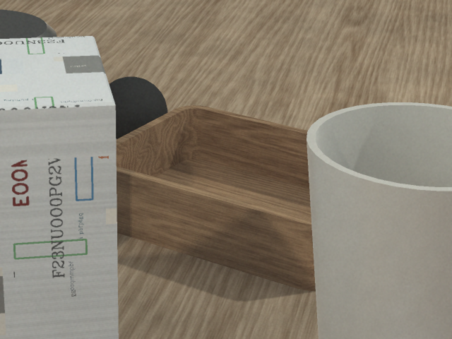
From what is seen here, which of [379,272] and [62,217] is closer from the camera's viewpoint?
[62,217]

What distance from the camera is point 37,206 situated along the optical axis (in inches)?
13.96

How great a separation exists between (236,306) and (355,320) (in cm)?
12.8

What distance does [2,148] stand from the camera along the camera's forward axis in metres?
0.345

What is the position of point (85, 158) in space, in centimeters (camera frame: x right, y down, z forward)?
(-4.2, -0.3, 35.1)

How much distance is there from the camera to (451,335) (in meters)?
0.407

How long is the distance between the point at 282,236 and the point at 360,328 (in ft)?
0.444

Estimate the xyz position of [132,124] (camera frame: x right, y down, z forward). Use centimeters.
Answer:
(-5.3, -2.6, 67.4)

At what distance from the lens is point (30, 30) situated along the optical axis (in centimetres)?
49.8

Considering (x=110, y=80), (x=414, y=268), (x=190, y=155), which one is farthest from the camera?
(x=110, y=80)

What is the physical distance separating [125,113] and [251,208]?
151 millimetres

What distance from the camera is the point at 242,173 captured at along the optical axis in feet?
2.175

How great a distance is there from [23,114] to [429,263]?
0.142 metres

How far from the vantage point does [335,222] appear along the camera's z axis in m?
0.402

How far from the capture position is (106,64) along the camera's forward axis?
0.842m

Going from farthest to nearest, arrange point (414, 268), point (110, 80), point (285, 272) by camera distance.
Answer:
point (110, 80), point (285, 272), point (414, 268)

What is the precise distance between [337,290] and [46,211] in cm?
11.4

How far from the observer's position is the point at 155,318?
0.522 meters

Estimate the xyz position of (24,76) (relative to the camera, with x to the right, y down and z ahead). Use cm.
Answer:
(-6.2, -2.9, 36.6)

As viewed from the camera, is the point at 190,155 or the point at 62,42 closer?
the point at 62,42

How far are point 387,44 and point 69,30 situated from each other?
245mm

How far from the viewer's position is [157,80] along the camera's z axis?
81.3 centimetres

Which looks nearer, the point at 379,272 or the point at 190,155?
the point at 379,272
